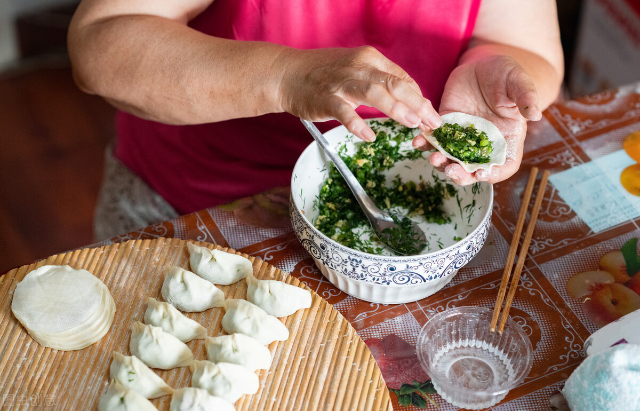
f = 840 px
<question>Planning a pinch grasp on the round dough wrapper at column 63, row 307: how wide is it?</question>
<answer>3.8 in.</answer>
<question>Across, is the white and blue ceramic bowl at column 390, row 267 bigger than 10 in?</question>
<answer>No.</answer>
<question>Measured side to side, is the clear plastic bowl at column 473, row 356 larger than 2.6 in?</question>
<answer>Yes.</answer>
